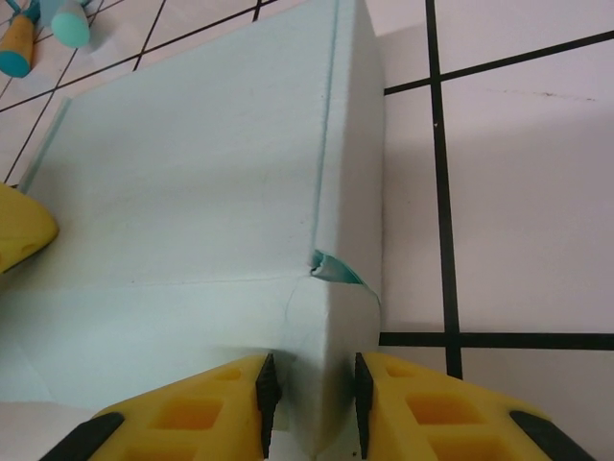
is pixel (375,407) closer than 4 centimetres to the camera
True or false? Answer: false
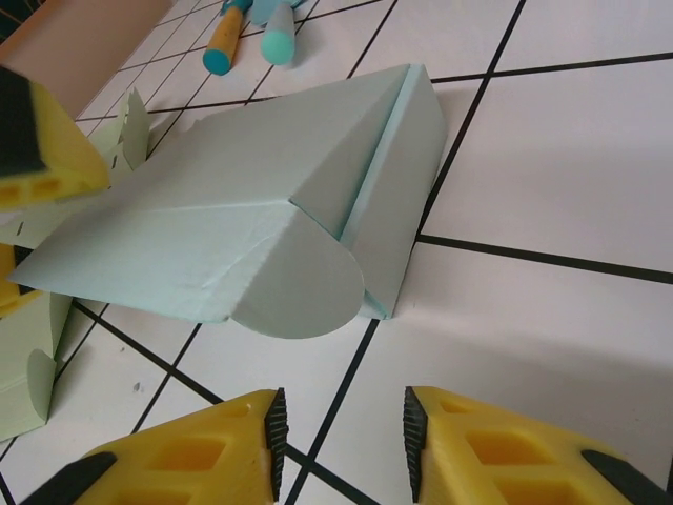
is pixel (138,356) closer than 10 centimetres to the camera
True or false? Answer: false
